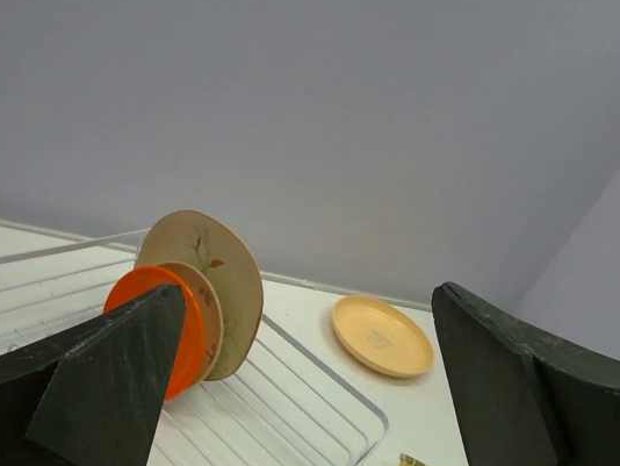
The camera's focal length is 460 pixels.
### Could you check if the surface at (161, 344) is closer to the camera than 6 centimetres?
no

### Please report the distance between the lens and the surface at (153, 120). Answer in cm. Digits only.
70

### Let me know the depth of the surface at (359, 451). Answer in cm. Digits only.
58

